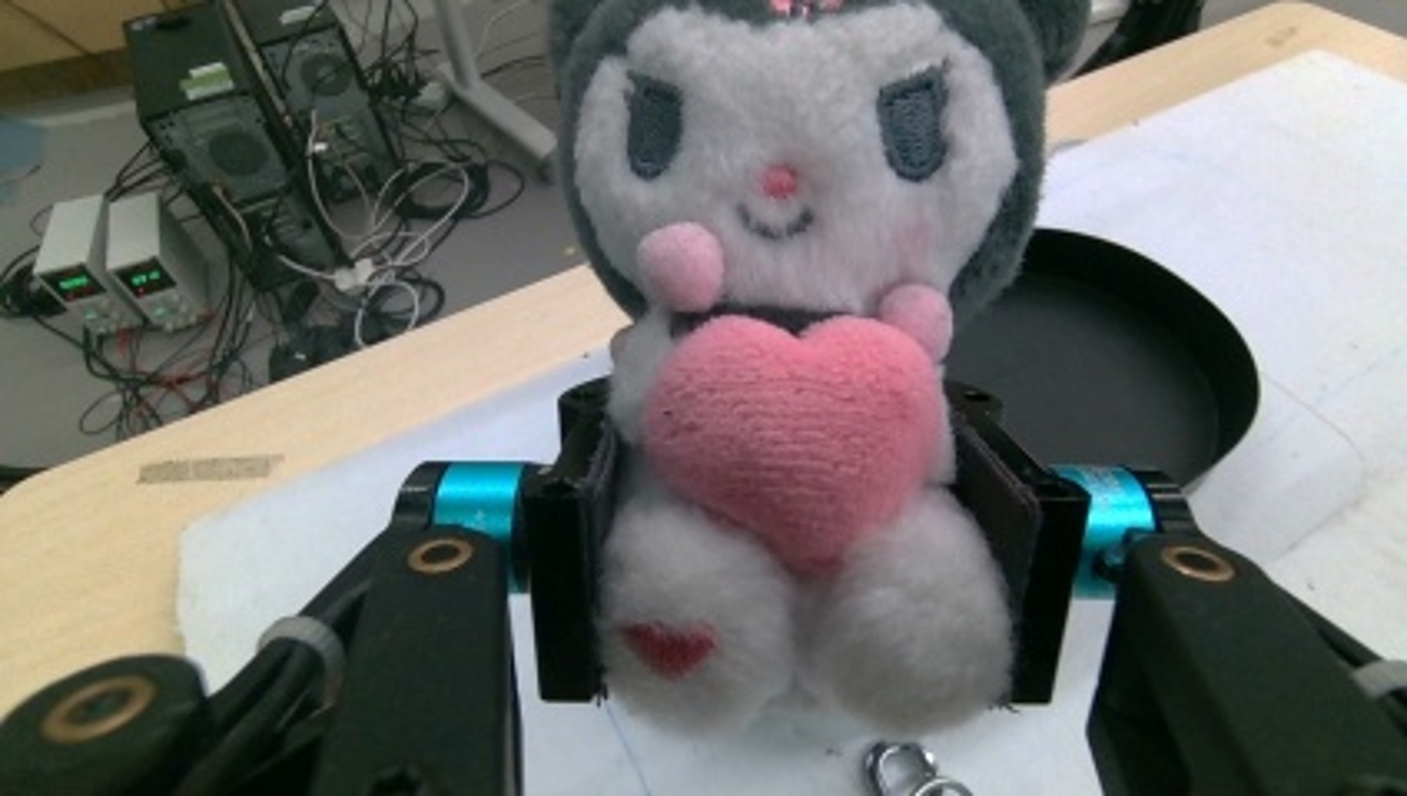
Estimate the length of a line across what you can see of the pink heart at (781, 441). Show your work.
Physical size ≈ 2.5 cm
Endpoints: (727, 520), (864, 321)
Size in pixels = √((864 - 727)² + (520 - 321)²) = 242 px
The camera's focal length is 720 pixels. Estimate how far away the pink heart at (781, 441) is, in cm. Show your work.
Distance from the camera = focal length × physical size / size in pixels = 720 × 2.5 / 242 = 7.4 cm
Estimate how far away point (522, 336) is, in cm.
39.5
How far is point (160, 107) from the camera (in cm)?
108.1
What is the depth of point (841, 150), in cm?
7.9
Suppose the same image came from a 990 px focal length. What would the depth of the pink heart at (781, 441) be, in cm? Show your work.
Distance from the camera = focal length × physical size / size in pixels = 990 × 2.5 / 242 = 10.2 cm
